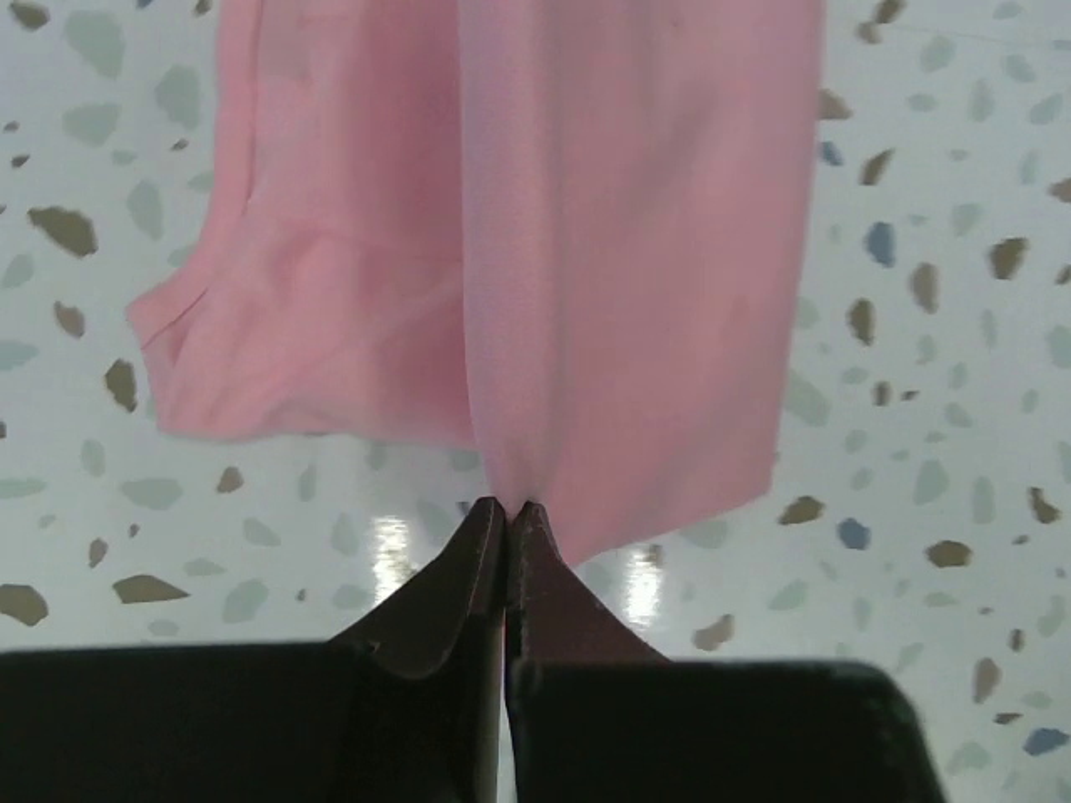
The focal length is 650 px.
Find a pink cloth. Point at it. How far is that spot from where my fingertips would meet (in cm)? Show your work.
Where the fingertips would meet: pixel (510, 514), depth ~ 14.8 cm
Pink cloth: pixel (419, 208), depth ~ 23.8 cm
Ahead = object depth - fingertip depth = 23.8 - 14.8 = 9.0 cm
Right of the fingertips ~ -3.8 cm
Down from the fingertips ~ -9.7 cm
Distance = sqrt(ahead**2 + right**2 + down**2) = sqrt(9.0**2 + (-3.8)**2 + (-9.7)**2) = 13.8 cm
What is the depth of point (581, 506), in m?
0.246
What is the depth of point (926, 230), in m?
0.267
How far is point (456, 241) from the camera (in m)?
0.242
